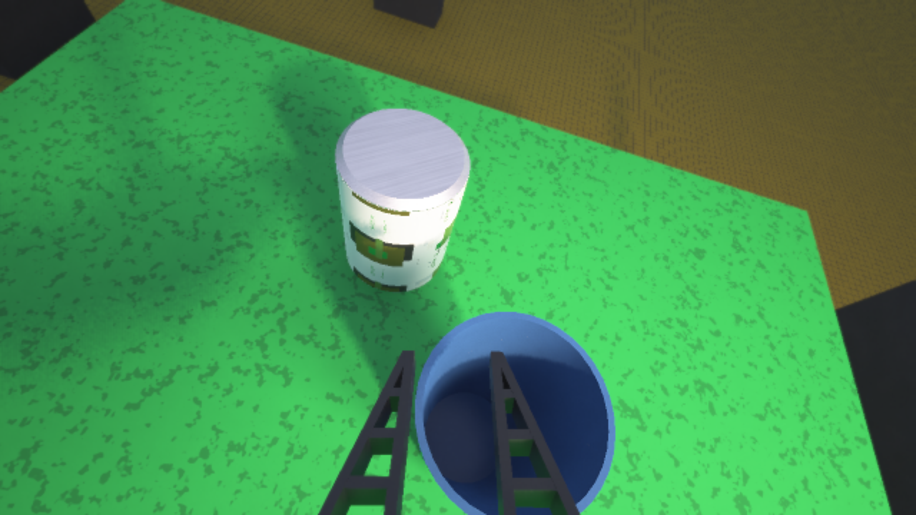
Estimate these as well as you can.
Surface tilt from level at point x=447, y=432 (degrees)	0°
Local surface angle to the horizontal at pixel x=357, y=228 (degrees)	90°
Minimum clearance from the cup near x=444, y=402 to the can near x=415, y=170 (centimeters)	6.4 centimetres
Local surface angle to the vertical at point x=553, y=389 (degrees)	7°
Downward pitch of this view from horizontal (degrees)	59°
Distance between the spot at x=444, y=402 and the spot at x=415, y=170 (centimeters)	14.9 centimetres
